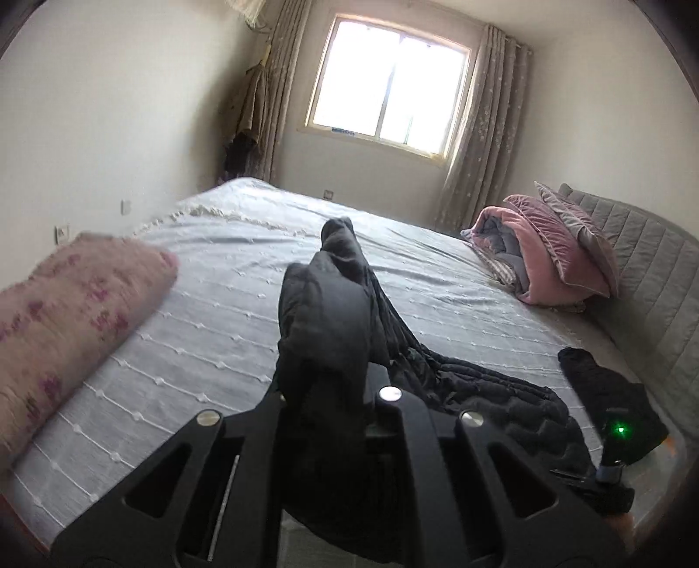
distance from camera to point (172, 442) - 5.9 cm
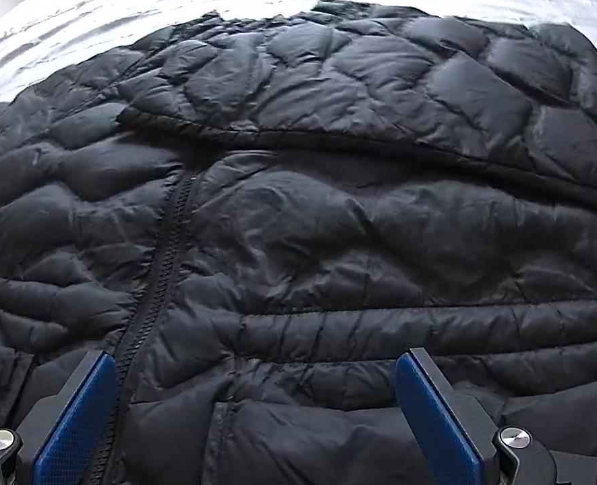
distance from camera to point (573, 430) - 12.2 cm
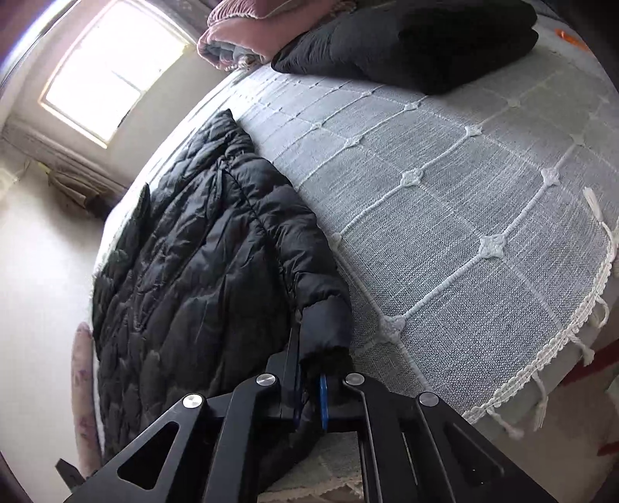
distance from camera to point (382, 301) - 14.2 cm
